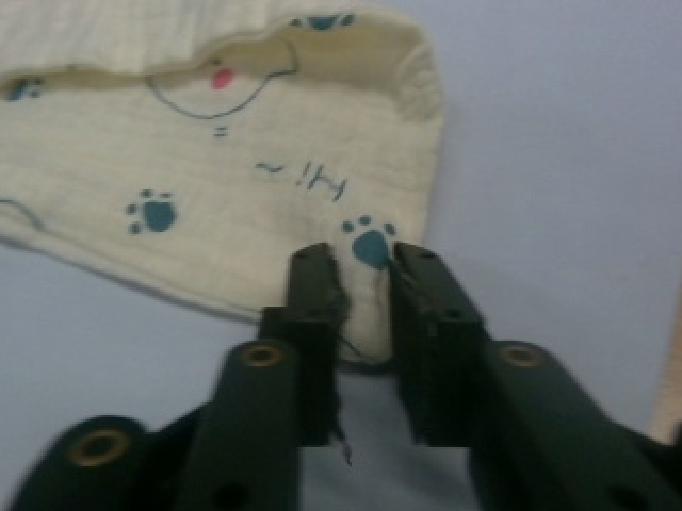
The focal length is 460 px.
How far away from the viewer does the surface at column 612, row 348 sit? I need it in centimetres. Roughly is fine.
approximately 12 cm
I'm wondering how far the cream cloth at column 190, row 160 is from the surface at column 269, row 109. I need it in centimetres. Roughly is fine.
approximately 3 cm
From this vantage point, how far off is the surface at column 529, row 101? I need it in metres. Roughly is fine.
approximately 0.15 m
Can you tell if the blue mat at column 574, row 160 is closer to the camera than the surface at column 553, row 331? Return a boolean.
false
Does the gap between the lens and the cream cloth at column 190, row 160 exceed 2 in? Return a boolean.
true
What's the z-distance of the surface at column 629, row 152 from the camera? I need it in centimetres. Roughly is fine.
approximately 14 cm
